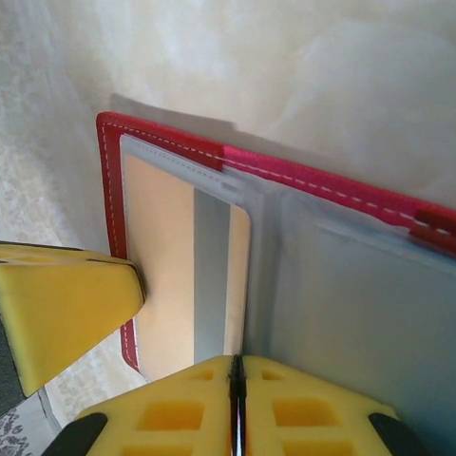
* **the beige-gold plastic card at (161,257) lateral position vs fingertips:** 2 cm left
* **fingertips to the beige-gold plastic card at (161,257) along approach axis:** 3 cm
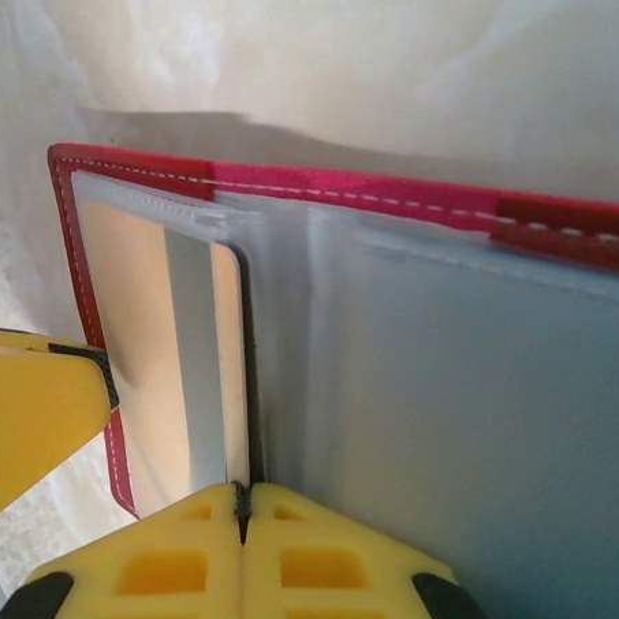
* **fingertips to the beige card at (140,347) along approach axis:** 4 cm
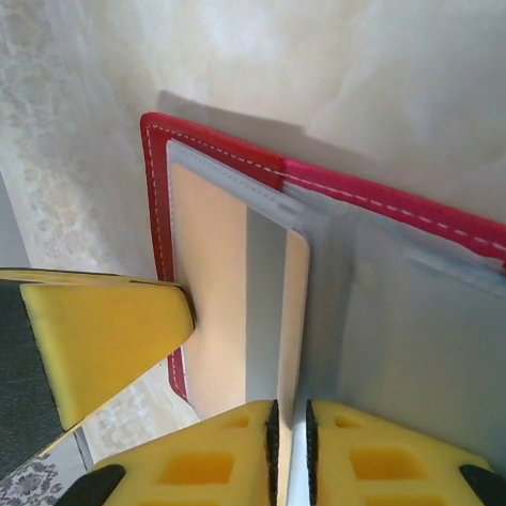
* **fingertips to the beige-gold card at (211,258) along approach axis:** 3 cm
